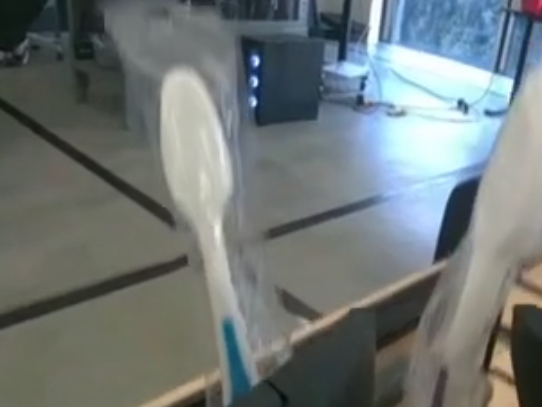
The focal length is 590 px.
The wrapped toothbrush at pixel (492, 233) is how far from the camera?
a. 0.13m b. 0.09m
Answer: b
Any idea how far the wrapped toothbrush at pixel (492, 233) is from the white-headed toothbrush at pixel (198, 188)?
a. 0.13m b. 0.06m c. 0.28m
Answer: b
please estimate depth for the white-headed toothbrush at pixel (198, 188)
a. 0.13m b. 0.22m c. 0.07m
Answer: a
Between point (454, 400) and point (454, 114), what's closest to the camera?
a. point (454, 114) b. point (454, 400)
Answer: b
